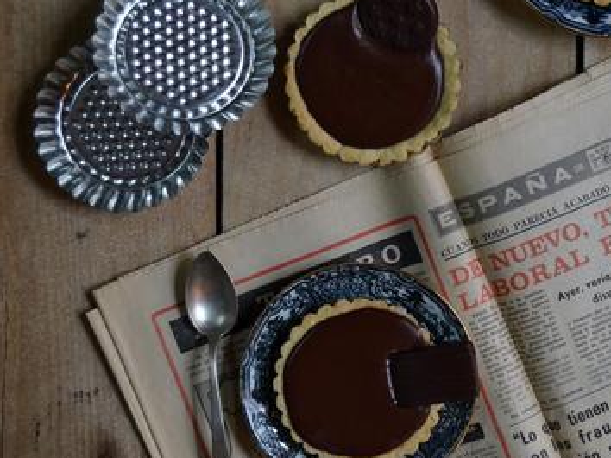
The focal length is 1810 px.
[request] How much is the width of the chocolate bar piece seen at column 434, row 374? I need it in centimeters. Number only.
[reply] 2.8
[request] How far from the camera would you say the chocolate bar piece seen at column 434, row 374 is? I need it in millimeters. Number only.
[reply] 874
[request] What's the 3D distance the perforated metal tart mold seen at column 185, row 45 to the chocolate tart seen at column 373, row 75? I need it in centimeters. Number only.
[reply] 9.3
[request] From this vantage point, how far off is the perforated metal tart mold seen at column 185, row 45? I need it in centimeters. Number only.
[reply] 86.5
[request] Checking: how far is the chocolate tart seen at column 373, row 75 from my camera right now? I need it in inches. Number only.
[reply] 34.8
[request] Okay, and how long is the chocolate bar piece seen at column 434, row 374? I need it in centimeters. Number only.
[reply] 4.2
